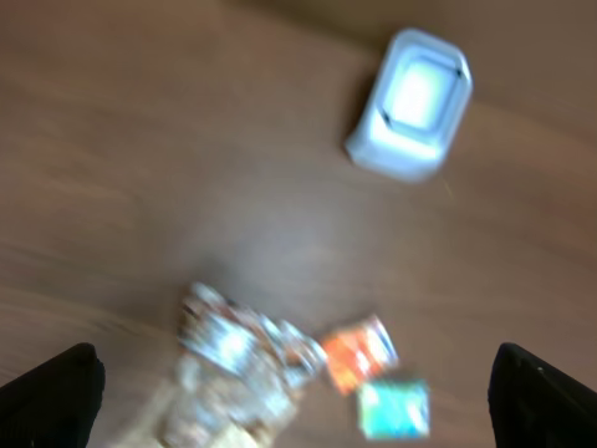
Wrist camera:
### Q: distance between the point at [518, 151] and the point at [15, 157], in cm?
It comes to 59.2 centimetres.

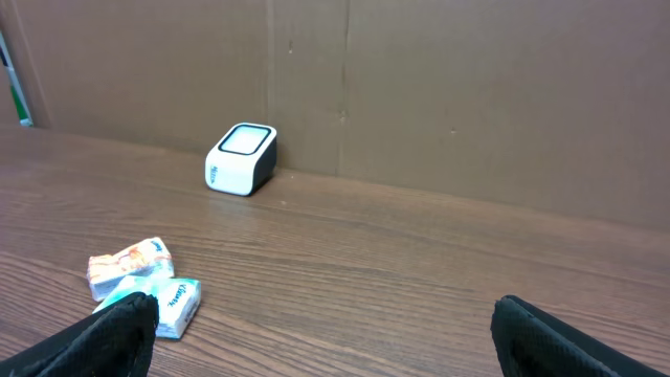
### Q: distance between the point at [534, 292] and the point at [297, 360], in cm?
It comes to 27.6 centimetres.

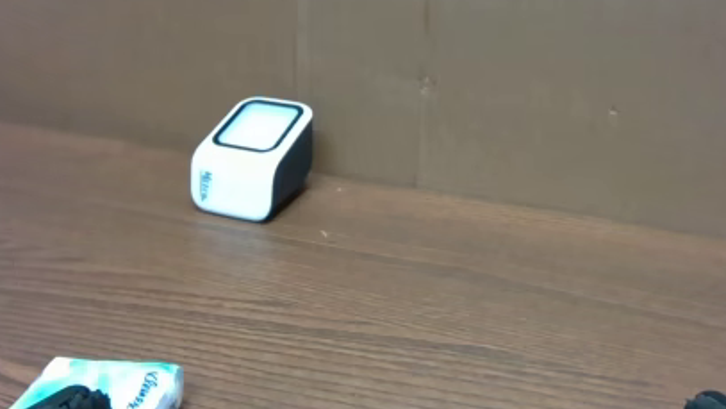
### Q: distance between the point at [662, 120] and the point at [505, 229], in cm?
It comes to 18.2 centimetres.

